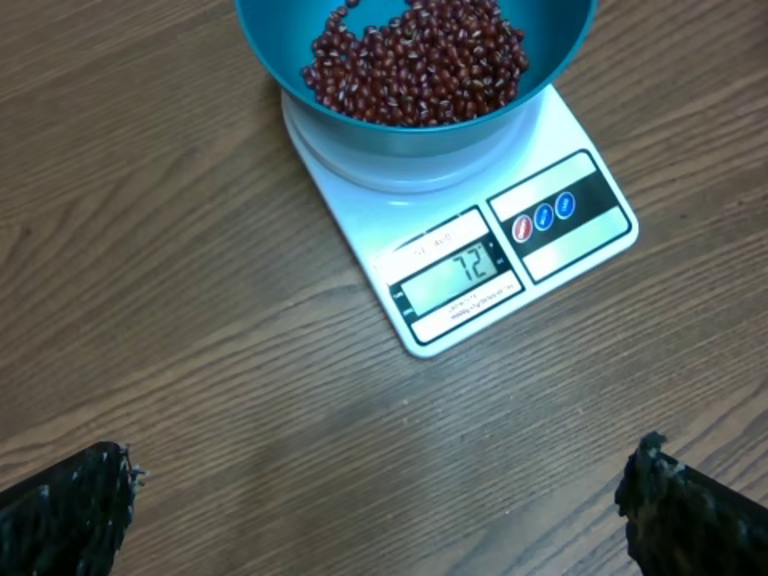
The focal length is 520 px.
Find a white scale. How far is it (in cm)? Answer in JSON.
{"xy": [476, 224], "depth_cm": 29.4}
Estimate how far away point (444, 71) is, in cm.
28.3
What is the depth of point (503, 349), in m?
0.30
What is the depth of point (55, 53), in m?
0.35
